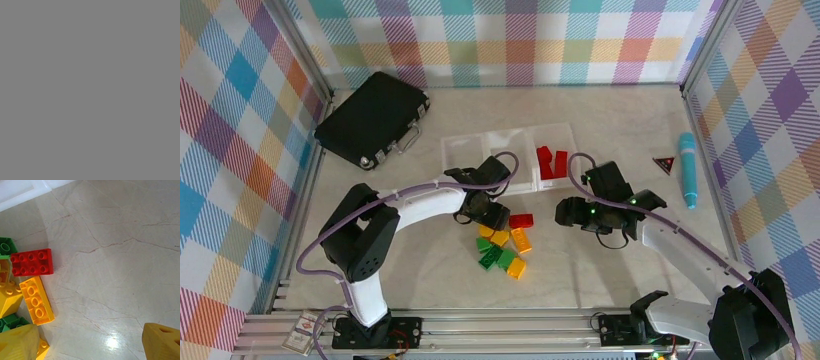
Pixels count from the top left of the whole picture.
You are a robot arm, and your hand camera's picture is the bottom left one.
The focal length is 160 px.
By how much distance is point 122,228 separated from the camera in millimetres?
172

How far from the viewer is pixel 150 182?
0.157 meters

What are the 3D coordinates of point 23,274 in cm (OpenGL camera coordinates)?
(-8.8, -0.6, -21.0)

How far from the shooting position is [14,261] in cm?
20.9

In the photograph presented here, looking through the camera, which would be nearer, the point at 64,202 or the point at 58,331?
the point at 64,202

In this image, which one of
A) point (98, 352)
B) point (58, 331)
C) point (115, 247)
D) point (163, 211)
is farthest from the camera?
point (58, 331)

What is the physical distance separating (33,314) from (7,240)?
11.5 centimetres

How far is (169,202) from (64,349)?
21.7cm

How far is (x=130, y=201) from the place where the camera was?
0.546ft

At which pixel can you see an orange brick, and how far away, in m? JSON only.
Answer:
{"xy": [37, 301], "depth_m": 0.221}

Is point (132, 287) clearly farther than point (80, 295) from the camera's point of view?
No

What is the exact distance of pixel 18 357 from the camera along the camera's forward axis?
67 millimetres

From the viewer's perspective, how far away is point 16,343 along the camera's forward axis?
0.067m

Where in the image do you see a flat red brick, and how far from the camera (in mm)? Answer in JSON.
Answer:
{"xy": [31, 261], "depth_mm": 202}

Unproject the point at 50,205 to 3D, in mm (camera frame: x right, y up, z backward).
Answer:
(-50, 83, -205)

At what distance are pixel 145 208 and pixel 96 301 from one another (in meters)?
0.115

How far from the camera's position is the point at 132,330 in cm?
17.8

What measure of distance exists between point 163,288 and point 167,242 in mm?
45

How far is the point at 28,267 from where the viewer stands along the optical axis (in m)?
0.205
